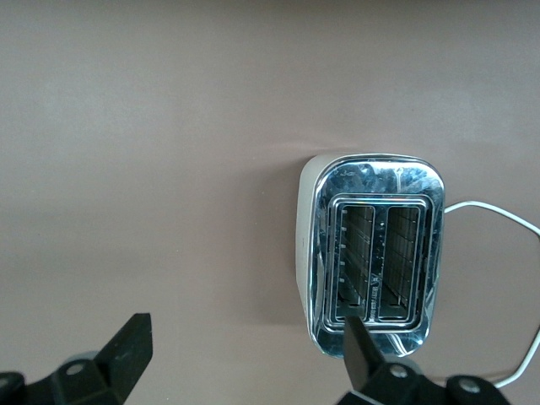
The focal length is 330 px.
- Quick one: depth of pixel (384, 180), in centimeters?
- About 35.6 centimeters from the camera.
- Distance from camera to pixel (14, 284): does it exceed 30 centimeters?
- Yes
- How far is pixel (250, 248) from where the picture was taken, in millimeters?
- Approximately 551 millimeters.
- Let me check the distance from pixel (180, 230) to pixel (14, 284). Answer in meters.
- Just about 0.300 meters.
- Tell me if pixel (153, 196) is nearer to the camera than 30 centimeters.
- No
